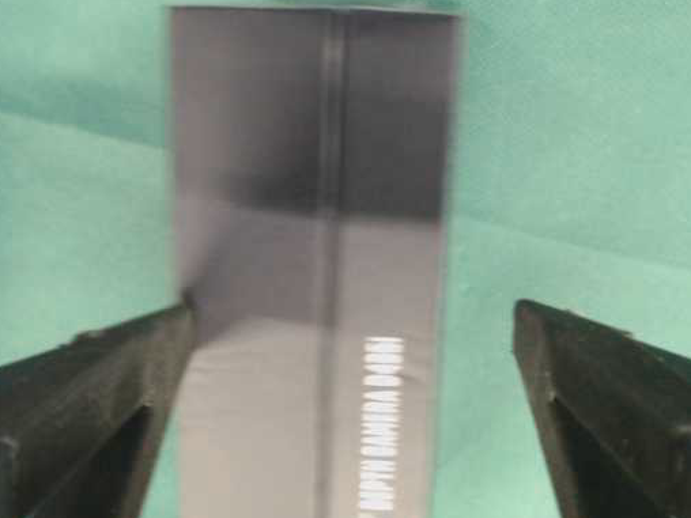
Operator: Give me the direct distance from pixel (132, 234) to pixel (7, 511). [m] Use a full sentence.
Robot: Pixel (132, 234) and pixel (7, 511) sit about 0.179 m from each other.
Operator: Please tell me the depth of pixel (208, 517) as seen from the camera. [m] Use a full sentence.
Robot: The depth of pixel (208, 517) is 0.185 m.
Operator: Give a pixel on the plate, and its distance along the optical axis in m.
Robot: There isn't a plate in this view.
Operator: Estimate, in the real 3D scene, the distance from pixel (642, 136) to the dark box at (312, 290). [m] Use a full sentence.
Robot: A string stretched from pixel (642, 136) to the dark box at (312, 290) would measure 0.119 m.
